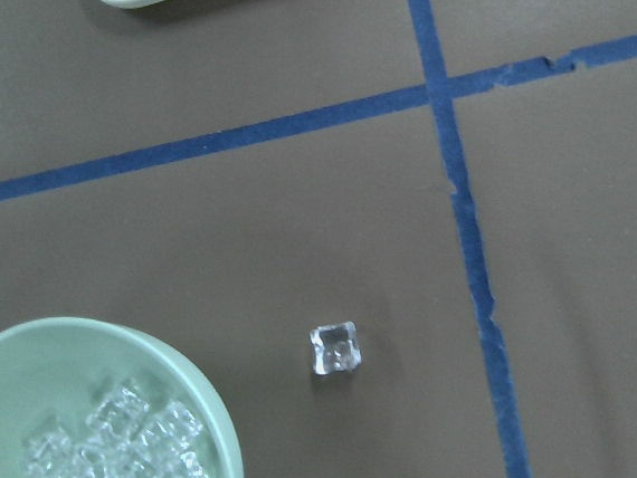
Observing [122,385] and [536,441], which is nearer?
[536,441]

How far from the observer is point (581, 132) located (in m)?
0.22

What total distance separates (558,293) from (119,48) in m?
0.24

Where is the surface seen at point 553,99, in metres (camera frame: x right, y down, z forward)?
(0.104, -0.062, 0.226)

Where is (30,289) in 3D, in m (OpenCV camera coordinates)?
(-0.148, 0.026, 0.268)

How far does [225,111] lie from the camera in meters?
0.25

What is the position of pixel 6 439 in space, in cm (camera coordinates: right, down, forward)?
(-14.2, 9.1, 23.7)

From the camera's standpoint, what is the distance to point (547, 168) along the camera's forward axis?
225 mm

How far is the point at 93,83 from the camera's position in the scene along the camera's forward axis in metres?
0.27

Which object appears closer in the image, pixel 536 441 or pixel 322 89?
pixel 536 441

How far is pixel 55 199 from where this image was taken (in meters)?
0.27

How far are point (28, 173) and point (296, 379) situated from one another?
0.579 ft

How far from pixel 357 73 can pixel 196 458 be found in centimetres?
19.3

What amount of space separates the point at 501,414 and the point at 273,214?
13.5 centimetres

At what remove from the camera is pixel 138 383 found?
9.61 inches

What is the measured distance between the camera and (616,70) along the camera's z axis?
22.2cm

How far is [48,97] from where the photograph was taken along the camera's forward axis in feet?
0.89

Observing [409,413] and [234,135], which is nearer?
[409,413]

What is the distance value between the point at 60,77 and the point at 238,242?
0.434ft

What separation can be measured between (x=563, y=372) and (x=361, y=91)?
15.4 centimetres

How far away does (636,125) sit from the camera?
220mm
